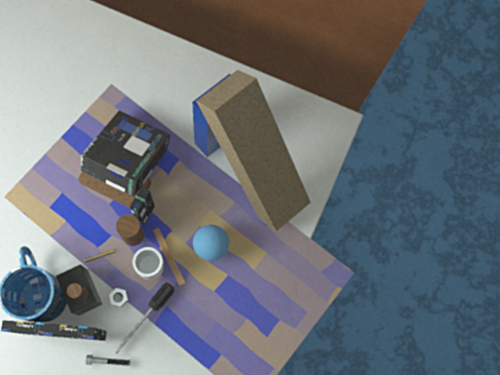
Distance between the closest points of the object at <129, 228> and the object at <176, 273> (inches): 0.6
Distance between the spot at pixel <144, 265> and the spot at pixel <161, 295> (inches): 2.3
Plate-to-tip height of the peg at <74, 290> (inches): 1.8
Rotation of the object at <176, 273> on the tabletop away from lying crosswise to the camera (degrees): 63
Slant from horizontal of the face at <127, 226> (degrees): 0
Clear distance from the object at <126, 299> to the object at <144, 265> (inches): 1.3
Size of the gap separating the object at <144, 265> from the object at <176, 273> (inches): 0.3
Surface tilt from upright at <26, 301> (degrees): 89
